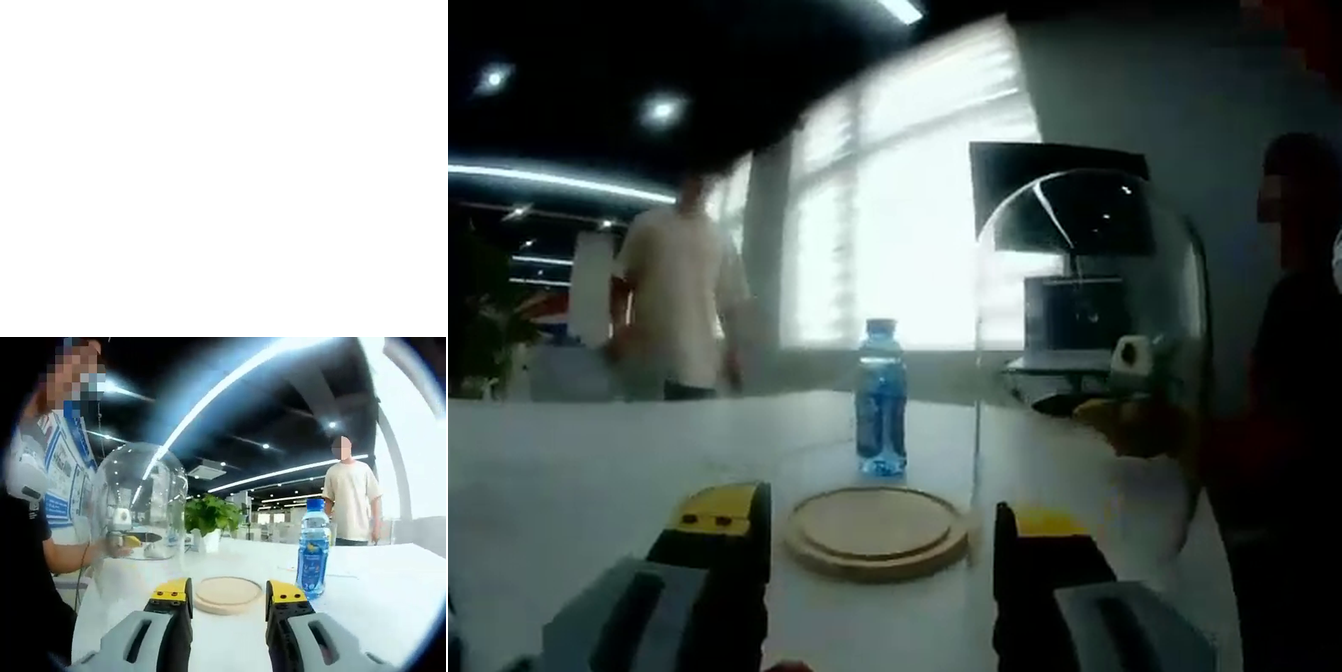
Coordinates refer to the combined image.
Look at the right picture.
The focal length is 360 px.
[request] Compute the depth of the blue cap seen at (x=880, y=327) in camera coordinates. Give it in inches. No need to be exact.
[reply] The camera is 19 inches from the blue cap seen at (x=880, y=327).
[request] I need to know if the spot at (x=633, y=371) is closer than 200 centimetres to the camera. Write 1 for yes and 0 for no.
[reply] 1
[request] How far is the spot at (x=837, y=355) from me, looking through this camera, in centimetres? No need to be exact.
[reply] That's 209 centimetres.
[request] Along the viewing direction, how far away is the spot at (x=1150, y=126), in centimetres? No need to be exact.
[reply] That's 99 centimetres.
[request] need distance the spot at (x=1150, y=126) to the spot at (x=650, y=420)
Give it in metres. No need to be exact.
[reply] The distance is about 1.94 metres.
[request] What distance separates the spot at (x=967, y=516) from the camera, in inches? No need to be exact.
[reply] Approximately 12 inches.
